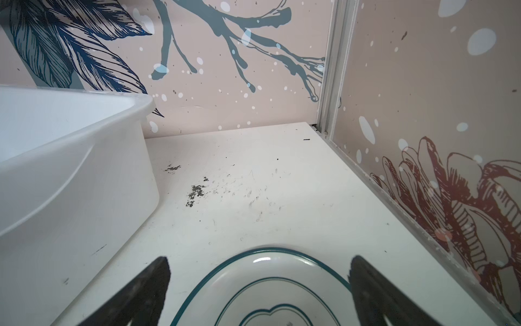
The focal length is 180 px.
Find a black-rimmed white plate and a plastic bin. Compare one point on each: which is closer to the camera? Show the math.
Black-rimmed white plate: at (272, 287), depth ~ 18.9 cm
Plastic bin: at (80, 195), depth ~ 14.9 cm
Compare the depths: 14.9 < 18.9
Answer: plastic bin
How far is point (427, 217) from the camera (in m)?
0.279
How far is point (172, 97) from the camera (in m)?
0.442
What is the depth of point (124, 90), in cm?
41.7
